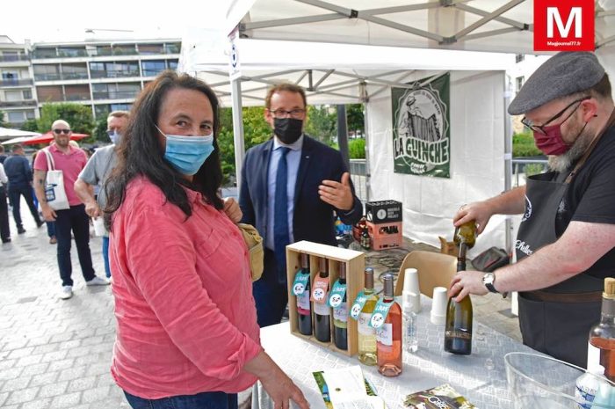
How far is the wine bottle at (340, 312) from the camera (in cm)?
151.2
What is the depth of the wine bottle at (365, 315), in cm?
141.3
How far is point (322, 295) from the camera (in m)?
1.582
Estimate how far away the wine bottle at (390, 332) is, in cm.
134.9
